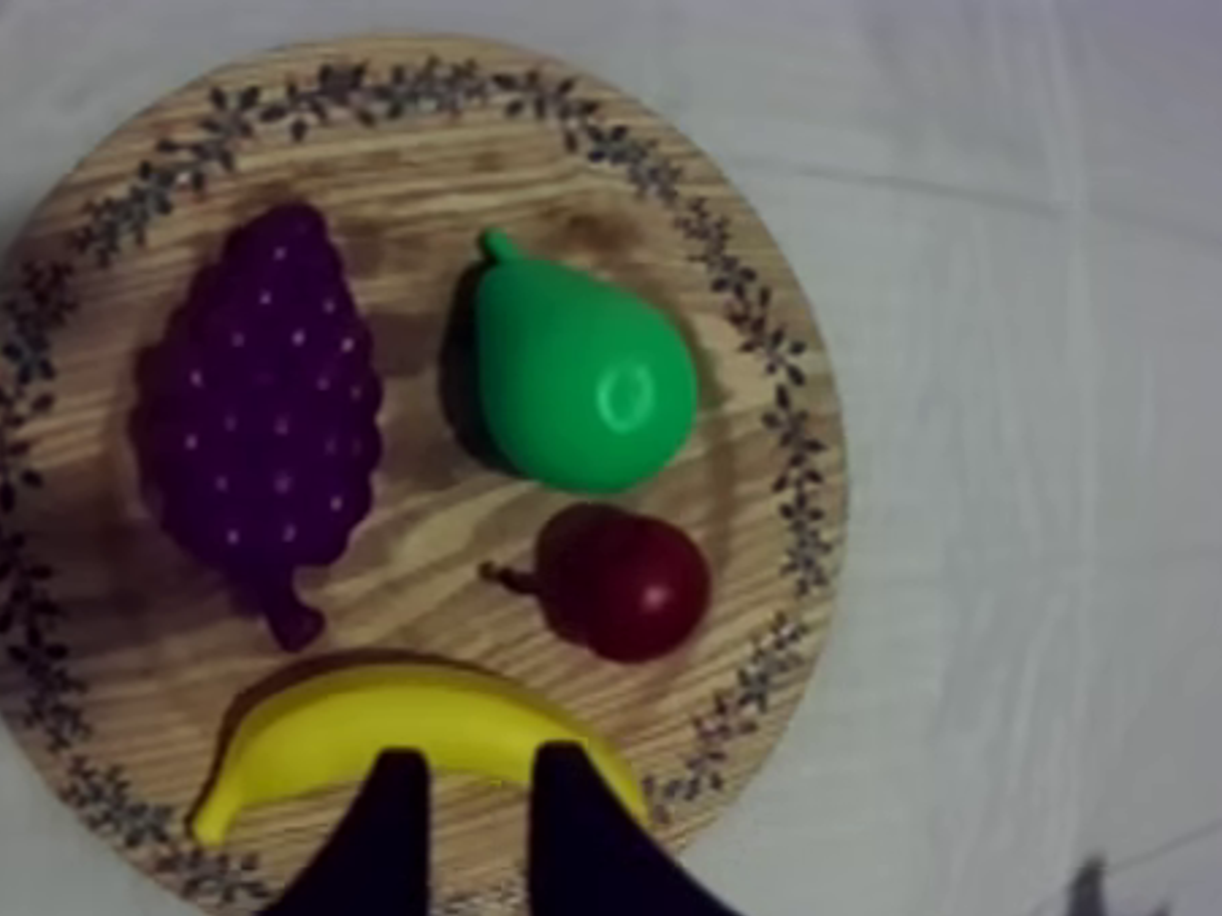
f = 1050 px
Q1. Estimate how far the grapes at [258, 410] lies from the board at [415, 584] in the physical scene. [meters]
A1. 0.092m

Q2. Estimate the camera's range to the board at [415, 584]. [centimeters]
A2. 36.7cm

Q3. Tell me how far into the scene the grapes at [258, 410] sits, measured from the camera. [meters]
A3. 0.308m

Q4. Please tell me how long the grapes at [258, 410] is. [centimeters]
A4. 12.8cm

